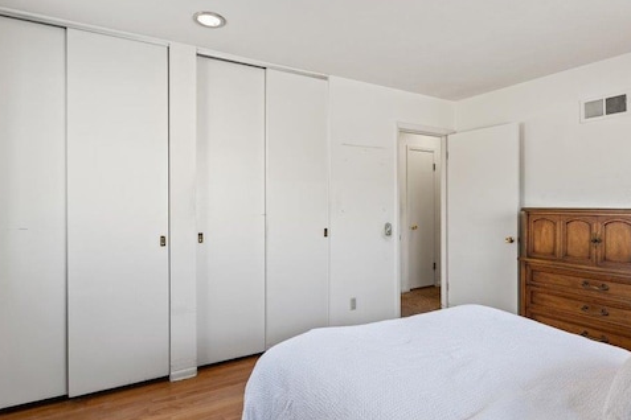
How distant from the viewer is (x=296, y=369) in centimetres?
130

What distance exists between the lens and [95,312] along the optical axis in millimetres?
2324

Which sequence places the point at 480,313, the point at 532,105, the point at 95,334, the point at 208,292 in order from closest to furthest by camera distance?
the point at 480,313 → the point at 95,334 → the point at 208,292 → the point at 532,105

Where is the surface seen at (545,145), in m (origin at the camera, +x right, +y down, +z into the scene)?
(2.02, -0.56, 3.34)

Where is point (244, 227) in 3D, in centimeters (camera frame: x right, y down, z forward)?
(-58, 15, 293)

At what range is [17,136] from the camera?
84.1 inches

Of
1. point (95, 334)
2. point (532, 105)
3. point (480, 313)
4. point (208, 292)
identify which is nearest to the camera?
point (480, 313)

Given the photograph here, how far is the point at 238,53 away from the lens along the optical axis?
2.77m

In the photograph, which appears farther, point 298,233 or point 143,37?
point 298,233

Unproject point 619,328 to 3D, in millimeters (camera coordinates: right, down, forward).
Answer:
(1997, 783, 2489)

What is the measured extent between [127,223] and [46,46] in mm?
1177

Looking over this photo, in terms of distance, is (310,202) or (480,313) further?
(310,202)

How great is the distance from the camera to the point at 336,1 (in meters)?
2.08

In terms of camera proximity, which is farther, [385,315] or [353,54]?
[385,315]

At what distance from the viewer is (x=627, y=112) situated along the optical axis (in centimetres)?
285

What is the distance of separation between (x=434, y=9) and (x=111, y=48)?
203 centimetres

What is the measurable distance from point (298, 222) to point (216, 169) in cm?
82

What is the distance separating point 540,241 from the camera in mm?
2985

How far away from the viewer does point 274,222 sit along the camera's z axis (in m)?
3.05

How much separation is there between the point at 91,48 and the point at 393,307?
10.6 feet

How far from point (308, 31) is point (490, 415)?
90.4 inches

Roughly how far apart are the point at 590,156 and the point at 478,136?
96cm

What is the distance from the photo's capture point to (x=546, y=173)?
3330 millimetres
